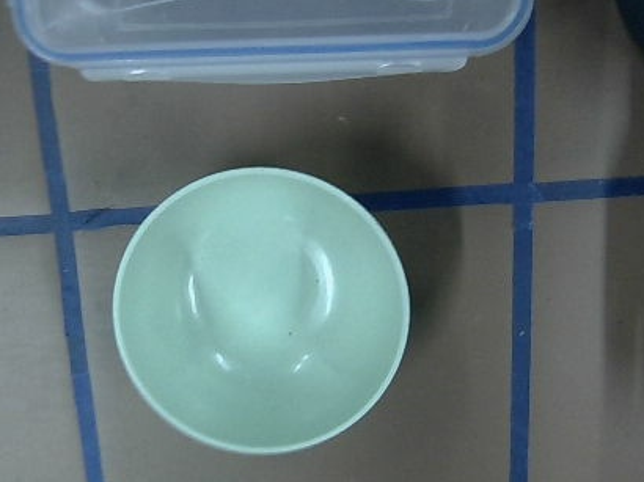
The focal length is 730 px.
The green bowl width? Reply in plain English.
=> The real width of the green bowl is roughly 0.134 m.
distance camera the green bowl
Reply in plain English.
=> The green bowl sits 0.383 m from the camera.
